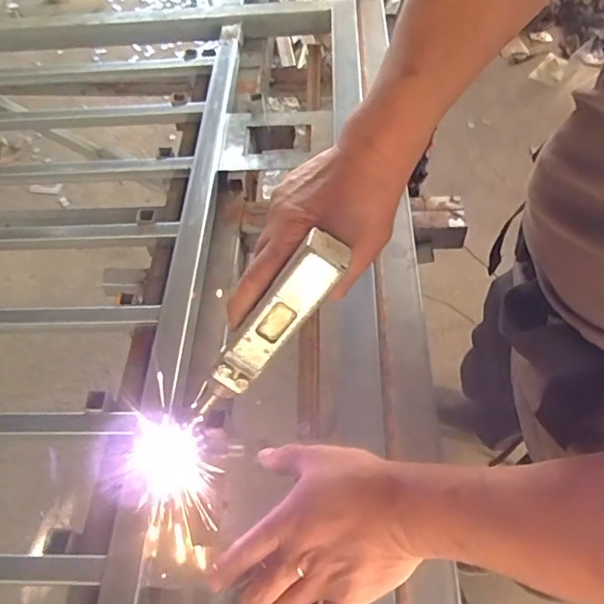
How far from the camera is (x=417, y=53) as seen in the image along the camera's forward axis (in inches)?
14.00

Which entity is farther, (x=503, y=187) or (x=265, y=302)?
(x=503, y=187)

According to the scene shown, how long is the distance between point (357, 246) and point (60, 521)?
113.8 cm

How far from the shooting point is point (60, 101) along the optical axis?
3.458ft

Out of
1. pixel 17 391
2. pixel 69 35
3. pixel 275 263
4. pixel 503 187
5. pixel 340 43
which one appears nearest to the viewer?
pixel 275 263

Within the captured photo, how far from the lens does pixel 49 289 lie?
5.278 feet

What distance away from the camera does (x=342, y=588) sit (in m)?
0.363

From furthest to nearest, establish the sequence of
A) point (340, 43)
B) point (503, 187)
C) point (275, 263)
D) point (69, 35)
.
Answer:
point (503, 187)
point (69, 35)
point (340, 43)
point (275, 263)

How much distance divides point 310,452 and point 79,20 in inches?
33.61

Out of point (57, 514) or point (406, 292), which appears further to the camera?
point (57, 514)

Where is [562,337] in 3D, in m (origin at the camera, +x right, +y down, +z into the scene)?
(0.158, 0.021, 0.323)

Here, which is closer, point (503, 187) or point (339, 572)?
point (339, 572)

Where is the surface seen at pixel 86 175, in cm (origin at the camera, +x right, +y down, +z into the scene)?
(-28.0, -16.4, 69.0)

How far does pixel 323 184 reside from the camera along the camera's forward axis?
0.373 metres

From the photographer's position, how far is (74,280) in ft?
5.283

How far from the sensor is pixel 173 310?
55.1 centimetres

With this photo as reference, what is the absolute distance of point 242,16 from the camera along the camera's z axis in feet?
2.843

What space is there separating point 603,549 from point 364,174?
0.839 feet

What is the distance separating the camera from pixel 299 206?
374 millimetres

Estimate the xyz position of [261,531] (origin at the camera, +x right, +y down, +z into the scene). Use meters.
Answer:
(-0.029, 0.167, 0.386)

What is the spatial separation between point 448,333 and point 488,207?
529mm

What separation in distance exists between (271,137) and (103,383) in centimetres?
91.4

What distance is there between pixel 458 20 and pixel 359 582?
381 mm
